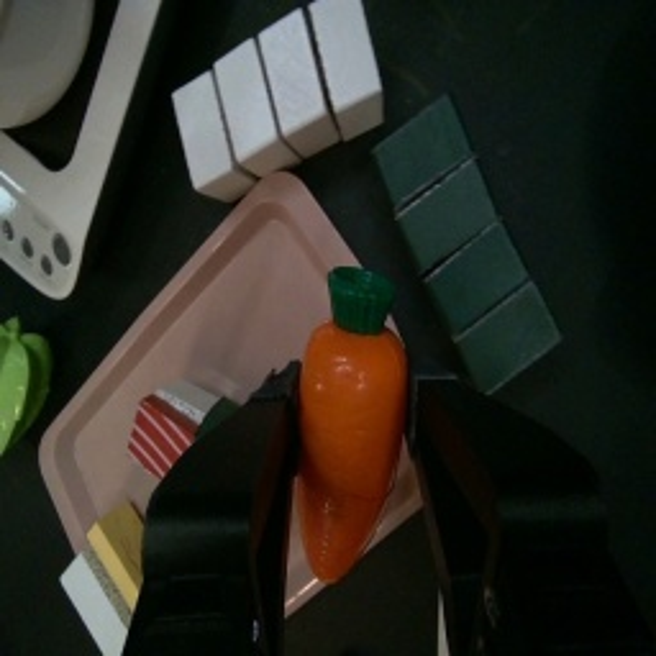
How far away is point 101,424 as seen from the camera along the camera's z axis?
257mm

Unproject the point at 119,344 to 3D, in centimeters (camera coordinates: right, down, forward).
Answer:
(-12.6, 0.8, 23.9)

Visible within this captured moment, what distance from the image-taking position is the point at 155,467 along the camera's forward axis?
19.9cm

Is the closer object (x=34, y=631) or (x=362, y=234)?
(x=362, y=234)

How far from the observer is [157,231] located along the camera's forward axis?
24.0 cm

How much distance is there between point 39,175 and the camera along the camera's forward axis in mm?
211

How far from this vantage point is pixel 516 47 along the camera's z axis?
0.189 metres

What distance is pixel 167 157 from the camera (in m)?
0.236

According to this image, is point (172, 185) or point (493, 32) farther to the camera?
point (172, 185)

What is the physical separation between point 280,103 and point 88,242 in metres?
0.119

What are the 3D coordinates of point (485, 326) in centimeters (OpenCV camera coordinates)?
(6.3, 0.0, 16.3)

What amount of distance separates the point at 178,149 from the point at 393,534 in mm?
203

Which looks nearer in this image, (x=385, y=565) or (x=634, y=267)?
(x=634, y=267)

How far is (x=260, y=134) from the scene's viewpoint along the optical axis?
178mm

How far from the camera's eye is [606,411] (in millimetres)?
188

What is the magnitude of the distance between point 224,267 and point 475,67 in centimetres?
15.2

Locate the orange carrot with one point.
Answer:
[354, 439]

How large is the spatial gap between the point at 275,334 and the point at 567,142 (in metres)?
0.161

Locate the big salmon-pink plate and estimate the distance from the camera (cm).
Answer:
[237,362], 23.1 cm
